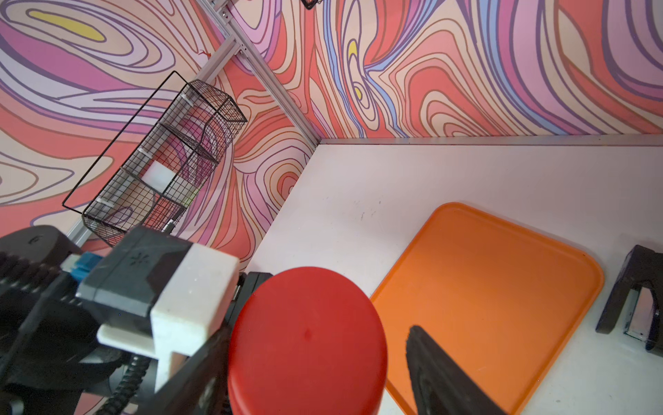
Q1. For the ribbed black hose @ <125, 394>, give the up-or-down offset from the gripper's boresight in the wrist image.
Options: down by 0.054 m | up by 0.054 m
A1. down by 0.054 m

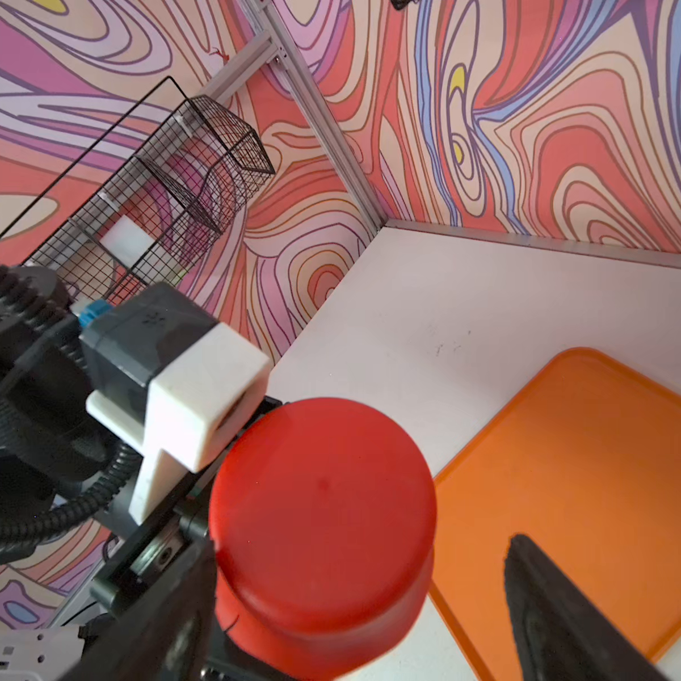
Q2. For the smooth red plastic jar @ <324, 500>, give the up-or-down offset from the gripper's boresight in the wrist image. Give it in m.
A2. Up by 0.008 m

